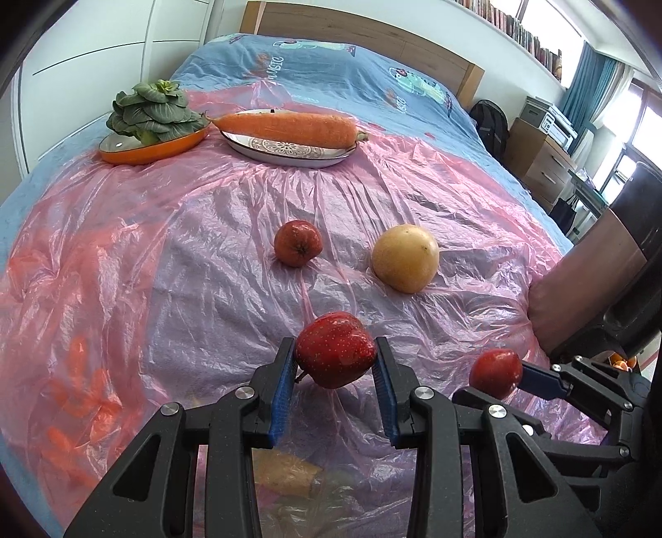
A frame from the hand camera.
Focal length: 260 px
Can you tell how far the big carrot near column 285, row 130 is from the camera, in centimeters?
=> Around 27.2 cm
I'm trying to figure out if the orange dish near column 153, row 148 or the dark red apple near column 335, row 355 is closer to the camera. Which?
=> The dark red apple
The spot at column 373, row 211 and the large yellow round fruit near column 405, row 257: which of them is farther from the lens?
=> The spot at column 373, row 211
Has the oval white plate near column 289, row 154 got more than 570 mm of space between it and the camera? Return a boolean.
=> False
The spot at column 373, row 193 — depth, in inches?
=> Around 9.9 in
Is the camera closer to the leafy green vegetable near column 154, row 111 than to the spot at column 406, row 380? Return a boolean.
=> False
